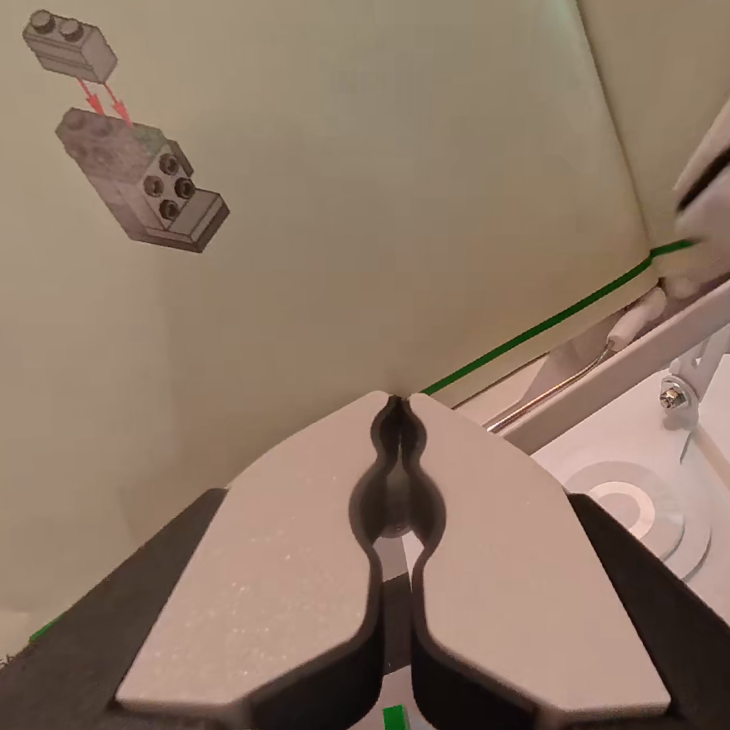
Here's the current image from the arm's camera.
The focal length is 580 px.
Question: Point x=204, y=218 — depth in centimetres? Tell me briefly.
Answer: Close to 12.3 centimetres.

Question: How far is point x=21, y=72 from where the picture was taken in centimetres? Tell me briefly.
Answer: Approximately 11.1 centimetres.

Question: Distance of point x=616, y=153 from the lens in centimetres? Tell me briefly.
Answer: That's 13.9 centimetres.

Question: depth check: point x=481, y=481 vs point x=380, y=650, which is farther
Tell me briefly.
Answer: The more distant is point x=481, y=481.

